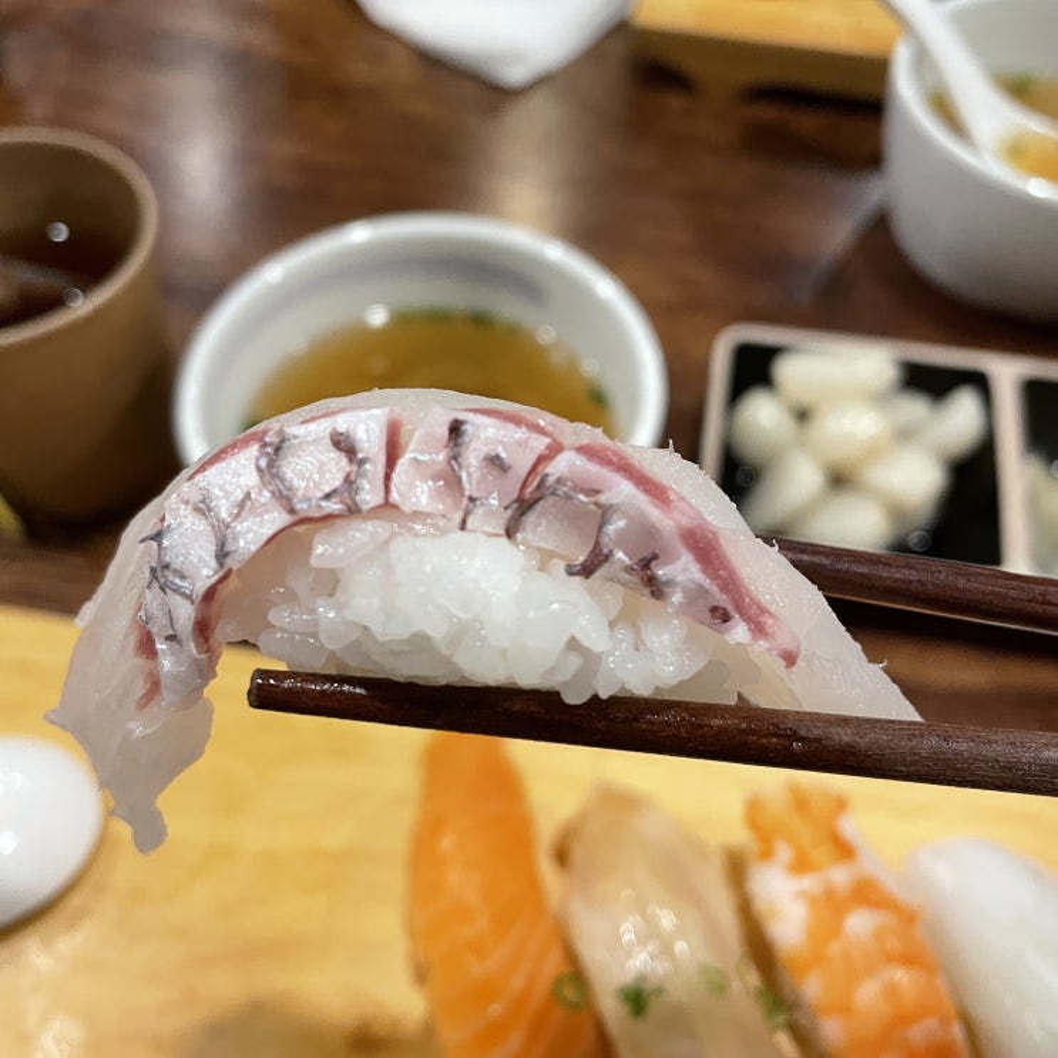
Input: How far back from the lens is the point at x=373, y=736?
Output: The point at x=373, y=736 is at a depth of 12.7 inches.
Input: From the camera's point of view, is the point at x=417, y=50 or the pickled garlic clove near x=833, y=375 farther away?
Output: Out of the pickled garlic clove near x=833, y=375 and the point at x=417, y=50, the one further from the camera is the point at x=417, y=50.
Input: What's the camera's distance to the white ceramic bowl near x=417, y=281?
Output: Seen from the camera, the white ceramic bowl near x=417, y=281 lies at a depth of 13.9 inches.
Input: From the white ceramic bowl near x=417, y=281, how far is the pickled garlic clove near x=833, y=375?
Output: Measured point to point, the white ceramic bowl near x=417, y=281 and the pickled garlic clove near x=833, y=375 are 3.8 inches apart.
